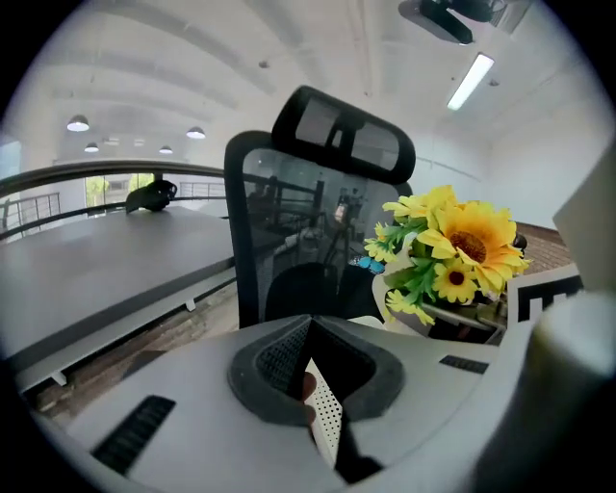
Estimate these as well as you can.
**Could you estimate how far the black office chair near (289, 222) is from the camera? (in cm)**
The black office chair near (289, 222) sits about 29.8 centimeters away.

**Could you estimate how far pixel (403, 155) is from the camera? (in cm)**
Pixel (403, 155) sits about 30.2 centimeters away.

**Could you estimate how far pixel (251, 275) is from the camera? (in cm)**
Pixel (251, 275) sits about 28.3 centimeters away.

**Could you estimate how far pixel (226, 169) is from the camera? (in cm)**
Pixel (226, 169) sits about 24.1 centimeters away.

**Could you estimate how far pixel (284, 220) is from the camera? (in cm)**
Pixel (284, 220) sits about 29.4 centimeters away.

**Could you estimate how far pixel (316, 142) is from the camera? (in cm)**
Pixel (316, 142) sits about 27.1 centimeters away.

